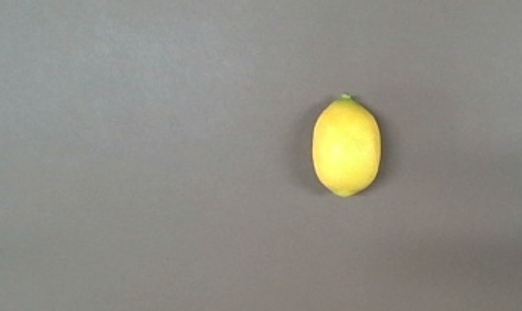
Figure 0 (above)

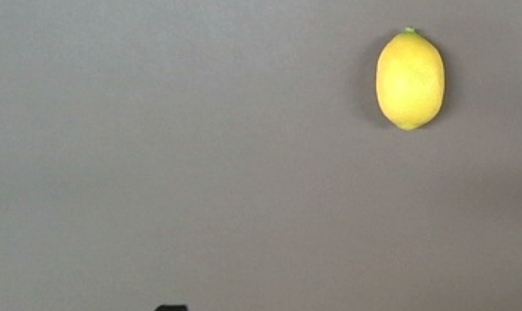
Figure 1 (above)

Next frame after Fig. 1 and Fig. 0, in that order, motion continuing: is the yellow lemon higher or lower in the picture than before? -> lower
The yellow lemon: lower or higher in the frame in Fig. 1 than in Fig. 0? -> higher
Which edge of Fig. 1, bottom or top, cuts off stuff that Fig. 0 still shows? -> top
